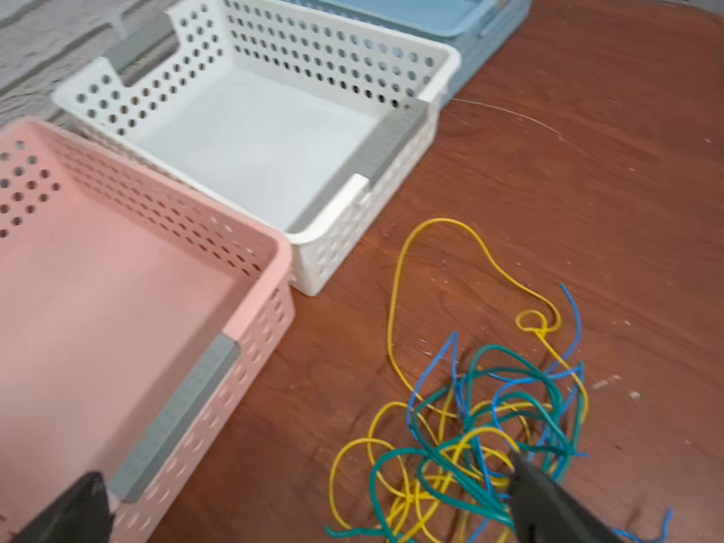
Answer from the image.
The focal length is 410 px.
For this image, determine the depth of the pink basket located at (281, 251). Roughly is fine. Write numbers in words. two hundred thirty-seven millimetres
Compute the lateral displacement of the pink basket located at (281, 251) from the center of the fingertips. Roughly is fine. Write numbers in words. left nineteen millimetres
